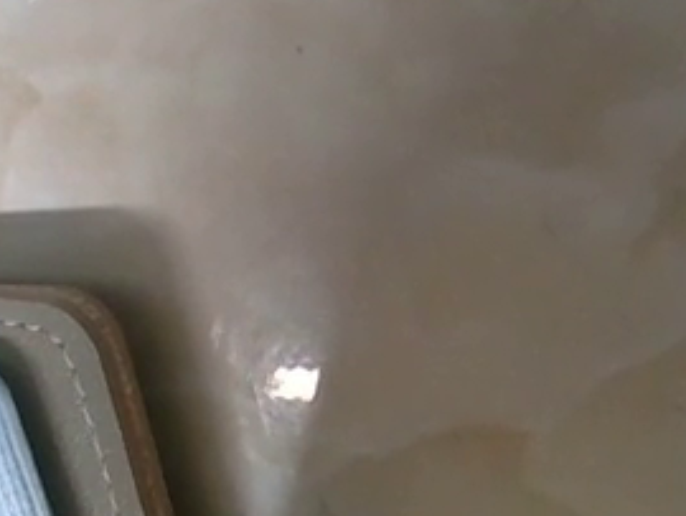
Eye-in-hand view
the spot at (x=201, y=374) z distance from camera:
0.089 m
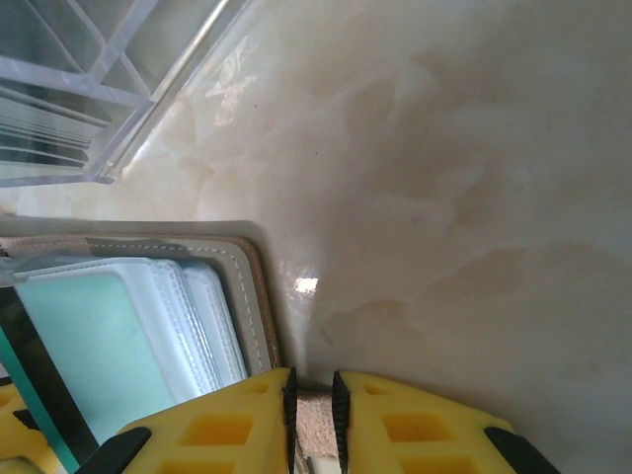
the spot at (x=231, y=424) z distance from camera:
0.071 m
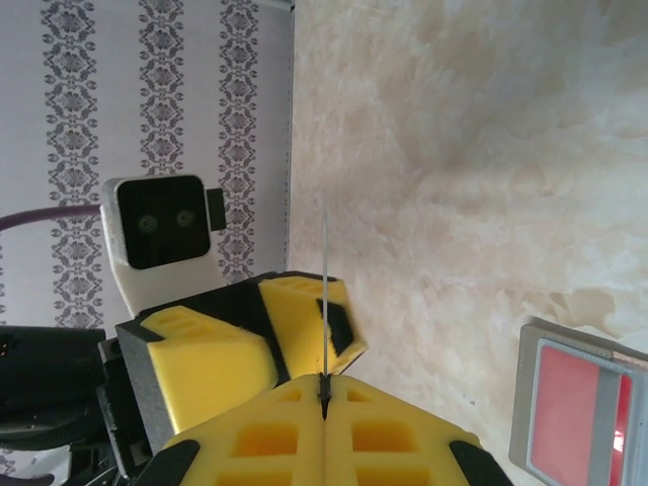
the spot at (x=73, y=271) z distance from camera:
0.655 m
